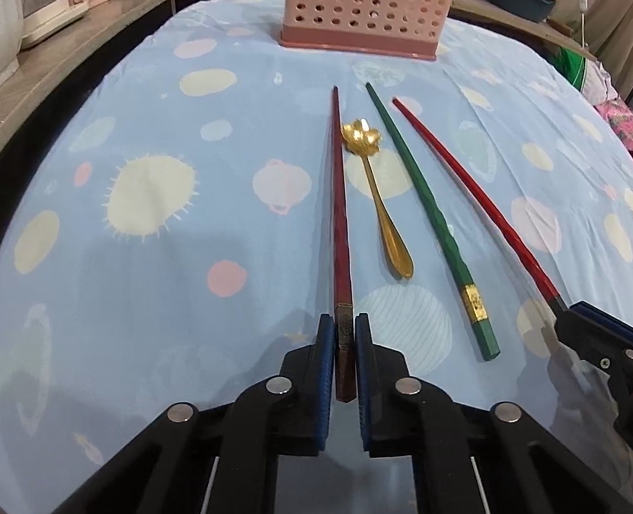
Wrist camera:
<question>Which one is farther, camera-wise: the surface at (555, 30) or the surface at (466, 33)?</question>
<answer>surface at (555, 30)</answer>
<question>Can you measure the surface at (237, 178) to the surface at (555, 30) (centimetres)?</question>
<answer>108.0</answer>
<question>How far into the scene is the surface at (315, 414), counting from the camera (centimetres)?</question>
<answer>7.1</answer>
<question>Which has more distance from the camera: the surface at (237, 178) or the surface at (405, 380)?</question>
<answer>surface at (237, 178)</answer>
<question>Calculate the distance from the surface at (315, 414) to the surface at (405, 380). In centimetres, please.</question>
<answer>2.5</answer>
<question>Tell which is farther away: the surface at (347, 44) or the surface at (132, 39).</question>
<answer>surface at (132, 39)</answer>
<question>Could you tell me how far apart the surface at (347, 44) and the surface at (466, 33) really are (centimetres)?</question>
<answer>28.7</answer>
